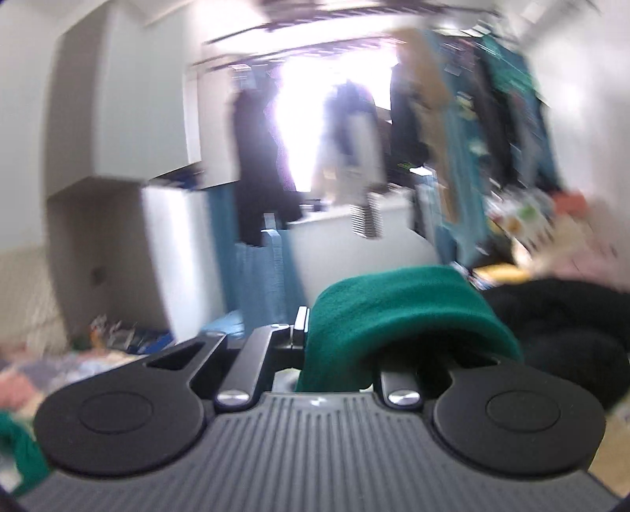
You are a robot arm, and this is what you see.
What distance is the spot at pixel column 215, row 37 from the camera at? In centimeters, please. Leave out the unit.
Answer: 129.4
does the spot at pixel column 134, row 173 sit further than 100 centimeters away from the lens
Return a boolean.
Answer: true
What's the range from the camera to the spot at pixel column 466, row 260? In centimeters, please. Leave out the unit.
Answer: 114.6
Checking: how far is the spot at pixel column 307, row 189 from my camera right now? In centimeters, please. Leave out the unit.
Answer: 149.0
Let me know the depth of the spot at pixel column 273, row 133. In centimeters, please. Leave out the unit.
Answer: 120.7
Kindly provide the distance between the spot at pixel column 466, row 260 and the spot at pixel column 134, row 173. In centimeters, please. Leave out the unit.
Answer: 160.0
